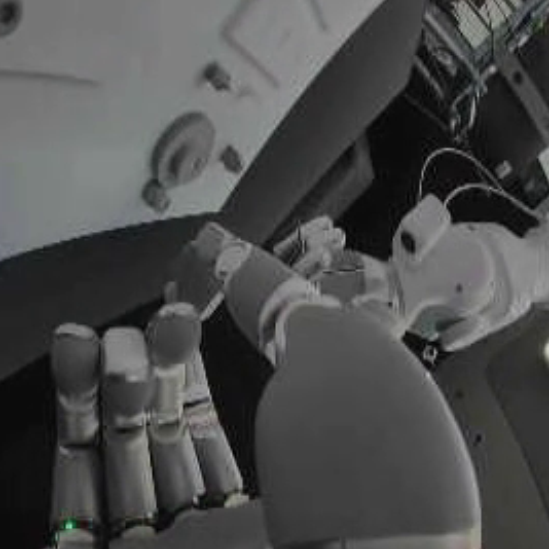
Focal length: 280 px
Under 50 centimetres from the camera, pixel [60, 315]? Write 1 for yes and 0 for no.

1

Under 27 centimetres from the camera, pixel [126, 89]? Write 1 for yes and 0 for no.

1

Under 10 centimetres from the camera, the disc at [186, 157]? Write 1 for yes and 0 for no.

0

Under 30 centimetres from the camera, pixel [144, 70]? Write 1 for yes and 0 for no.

1

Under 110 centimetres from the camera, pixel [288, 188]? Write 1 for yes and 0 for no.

1

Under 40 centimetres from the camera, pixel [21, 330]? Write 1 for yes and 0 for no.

1

